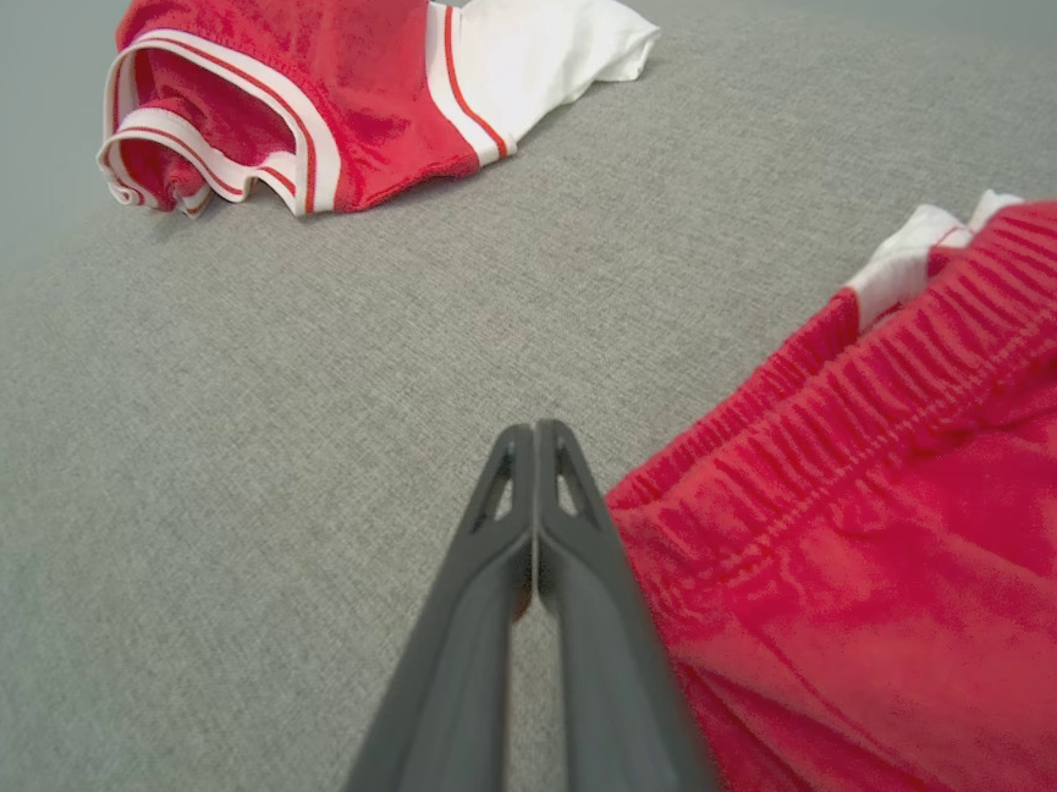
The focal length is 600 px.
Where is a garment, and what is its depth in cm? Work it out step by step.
Location: (308, 82)
Edge pixels: (106, 85), (589, 85)
Apparent size = 589 - 106 = 483 px
True size: about 21.8 cm
Depth = focal length * true size / apparent size = 600 * 21.8 / 483 = 27.1 cm
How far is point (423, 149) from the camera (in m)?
0.243
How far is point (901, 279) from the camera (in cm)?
13.2
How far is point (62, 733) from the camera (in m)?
0.160
